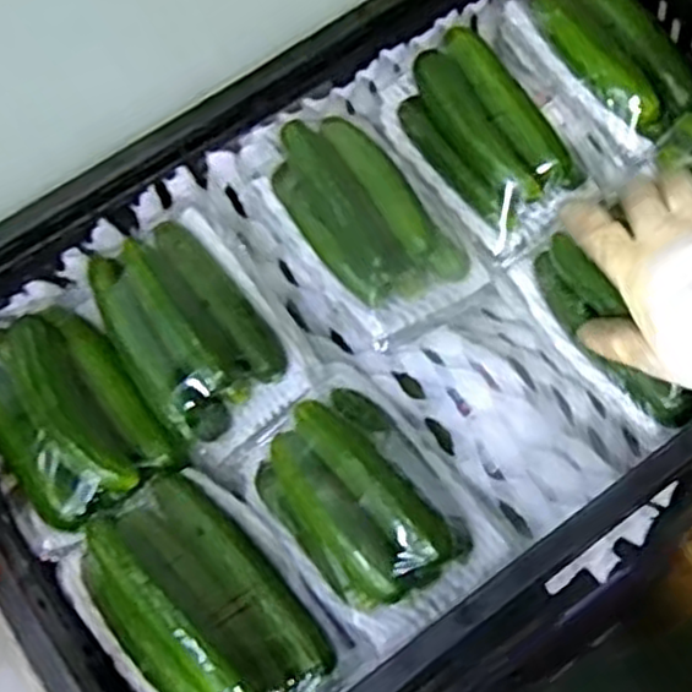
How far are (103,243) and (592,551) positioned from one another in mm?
387

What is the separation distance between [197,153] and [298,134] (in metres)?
0.069

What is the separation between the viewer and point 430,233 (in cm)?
58.9

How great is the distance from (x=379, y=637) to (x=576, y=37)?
435 mm

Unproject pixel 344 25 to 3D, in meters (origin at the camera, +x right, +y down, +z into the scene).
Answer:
(0.003, -0.222, 0.652)

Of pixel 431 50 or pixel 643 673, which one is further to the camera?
pixel 643 673

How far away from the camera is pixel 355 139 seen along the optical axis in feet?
2.048

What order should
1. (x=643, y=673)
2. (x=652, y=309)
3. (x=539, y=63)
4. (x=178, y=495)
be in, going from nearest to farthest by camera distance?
(x=652, y=309) < (x=178, y=495) < (x=539, y=63) < (x=643, y=673)

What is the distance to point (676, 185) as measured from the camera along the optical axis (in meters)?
0.505

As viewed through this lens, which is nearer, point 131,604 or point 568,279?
point 131,604

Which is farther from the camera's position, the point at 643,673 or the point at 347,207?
the point at 643,673

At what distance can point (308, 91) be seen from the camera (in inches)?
25.87

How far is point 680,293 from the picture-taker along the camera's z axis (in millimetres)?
451

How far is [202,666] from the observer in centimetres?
47.4

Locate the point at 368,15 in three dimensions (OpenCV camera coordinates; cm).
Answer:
(1.9, -23.1, 65.5)

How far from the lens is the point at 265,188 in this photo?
66.7 cm

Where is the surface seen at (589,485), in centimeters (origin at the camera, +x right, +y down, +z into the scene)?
(15.0, 8.6, 52.1)

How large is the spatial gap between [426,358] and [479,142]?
15.7 centimetres

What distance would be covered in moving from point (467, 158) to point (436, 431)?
0.632 feet

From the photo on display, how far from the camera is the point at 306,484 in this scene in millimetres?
512

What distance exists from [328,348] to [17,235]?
210 mm

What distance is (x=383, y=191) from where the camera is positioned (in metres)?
0.603

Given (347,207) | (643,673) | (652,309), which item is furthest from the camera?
(643,673)
